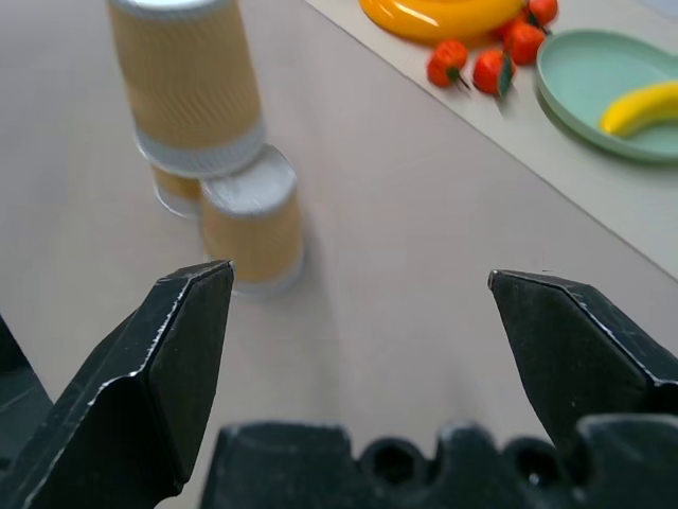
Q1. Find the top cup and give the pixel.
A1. (192, 86)

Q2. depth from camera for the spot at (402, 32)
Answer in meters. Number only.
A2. 0.478

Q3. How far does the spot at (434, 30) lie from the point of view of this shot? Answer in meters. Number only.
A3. 0.461

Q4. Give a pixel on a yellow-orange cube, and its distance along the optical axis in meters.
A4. no yellow-orange cube visible

